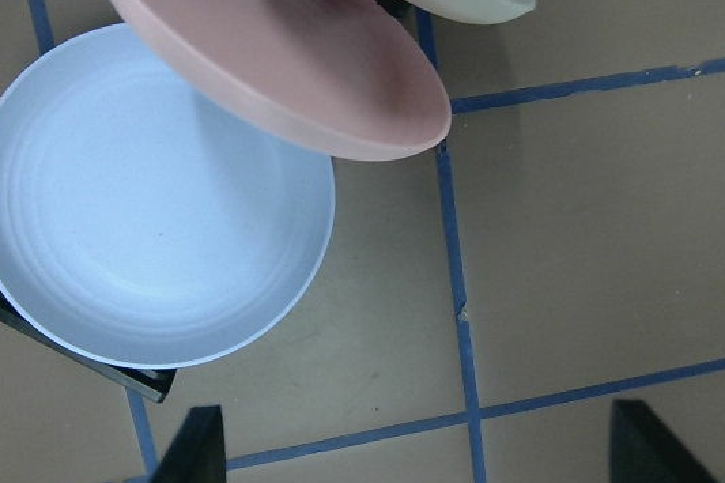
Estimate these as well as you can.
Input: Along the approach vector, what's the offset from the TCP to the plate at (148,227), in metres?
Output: Roughly 0.233 metres ahead of the tips.
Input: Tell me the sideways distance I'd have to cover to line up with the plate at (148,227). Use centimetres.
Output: Best guess: 14.7 centimetres left.
